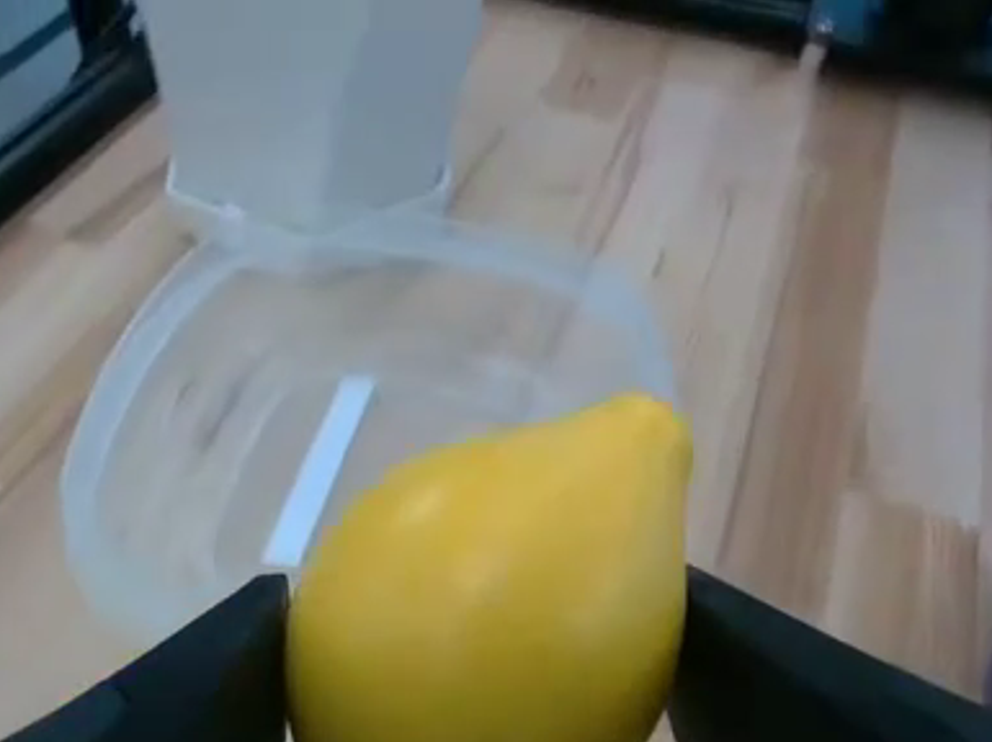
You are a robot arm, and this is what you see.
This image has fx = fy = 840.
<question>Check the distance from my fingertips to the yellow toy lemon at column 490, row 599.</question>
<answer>3 centimeters</answer>
